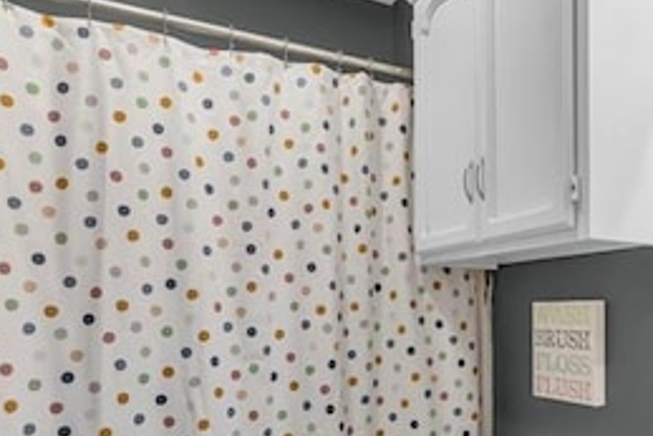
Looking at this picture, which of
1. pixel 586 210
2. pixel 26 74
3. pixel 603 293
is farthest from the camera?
pixel 26 74

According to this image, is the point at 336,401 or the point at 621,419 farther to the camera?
the point at 336,401

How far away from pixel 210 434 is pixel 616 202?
1.17 metres

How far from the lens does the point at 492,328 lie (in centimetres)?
196

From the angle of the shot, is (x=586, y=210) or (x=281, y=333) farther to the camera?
(x=281, y=333)

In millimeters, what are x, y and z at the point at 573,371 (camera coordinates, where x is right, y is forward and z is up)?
(644, 1513, -399)

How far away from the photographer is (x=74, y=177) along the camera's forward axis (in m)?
1.71

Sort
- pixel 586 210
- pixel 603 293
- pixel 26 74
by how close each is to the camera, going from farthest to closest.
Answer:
pixel 26 74, pixel 603 293, pixel 586 210

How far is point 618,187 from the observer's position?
45.6 inches

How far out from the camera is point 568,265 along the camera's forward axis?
62.7 inches

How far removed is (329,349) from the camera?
5.98 ft

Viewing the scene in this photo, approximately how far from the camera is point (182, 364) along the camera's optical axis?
171cm

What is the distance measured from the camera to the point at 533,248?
4.49 feet

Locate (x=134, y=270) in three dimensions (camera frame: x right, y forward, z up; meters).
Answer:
(-0.44, 1.71, -0.15)

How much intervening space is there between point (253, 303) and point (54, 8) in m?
1.02

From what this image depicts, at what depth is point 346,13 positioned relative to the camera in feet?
8.19

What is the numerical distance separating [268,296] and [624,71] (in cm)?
108

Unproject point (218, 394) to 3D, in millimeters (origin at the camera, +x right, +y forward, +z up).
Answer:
(-264, 1712, -469)

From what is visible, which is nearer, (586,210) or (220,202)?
(586,210)

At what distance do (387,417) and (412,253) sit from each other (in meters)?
0.50

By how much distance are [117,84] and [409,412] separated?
115cm

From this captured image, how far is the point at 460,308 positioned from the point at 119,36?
1.14 meters

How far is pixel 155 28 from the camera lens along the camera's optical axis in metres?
2.25
